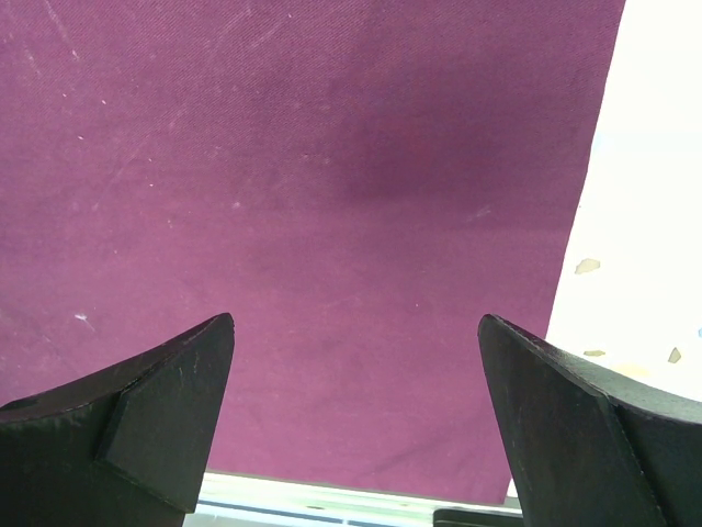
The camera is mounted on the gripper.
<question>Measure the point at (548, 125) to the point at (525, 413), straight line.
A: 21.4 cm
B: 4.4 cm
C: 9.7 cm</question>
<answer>C</answer>
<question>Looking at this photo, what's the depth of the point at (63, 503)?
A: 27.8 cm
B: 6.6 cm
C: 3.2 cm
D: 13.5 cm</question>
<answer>B</answer>
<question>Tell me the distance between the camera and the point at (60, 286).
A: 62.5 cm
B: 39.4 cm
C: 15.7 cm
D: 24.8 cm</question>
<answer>D</answer>
